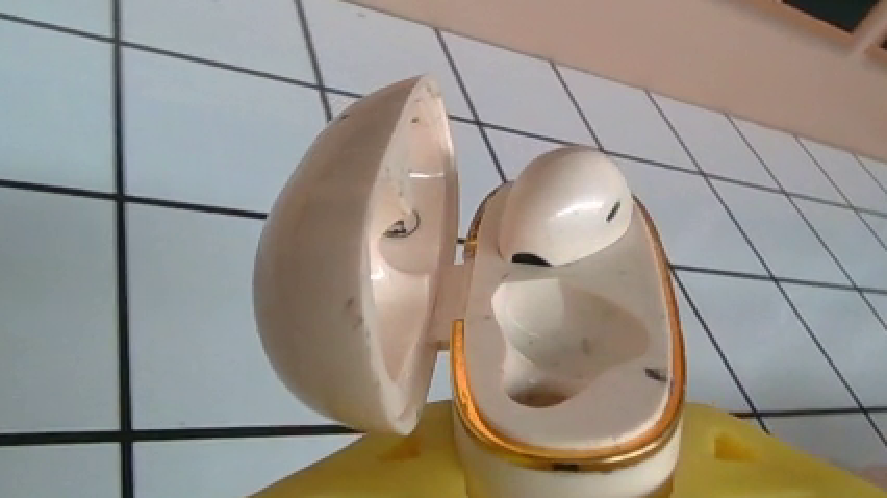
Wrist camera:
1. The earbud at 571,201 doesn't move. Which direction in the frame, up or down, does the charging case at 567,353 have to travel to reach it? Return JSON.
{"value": "up"}
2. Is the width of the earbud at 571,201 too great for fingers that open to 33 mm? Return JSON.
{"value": false}
